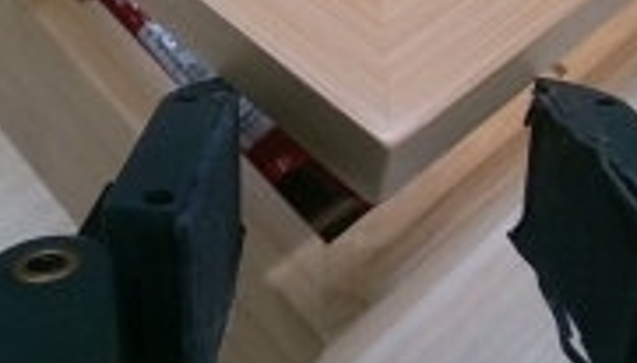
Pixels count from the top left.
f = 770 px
### I need to know if pixel [29, 276] is closer than 1 in to the camera. Format: JSON
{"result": false}

### Pixel [610, 47] — depth in inches? Format: JSON
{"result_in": 6.5}

### So how far away from us is pixel [575, 8] in this picture in inches? Format: JSON
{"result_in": 3.7}

### which is nearer, pixel [515, 333] or pixel [1, 325]
Format: JSON
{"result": "pixel [1, 325]"}

### Which is further into the scene, pixel [195, 114] or pixel [526, 294]? Format: JSON
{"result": "pixel [526, 294]"}

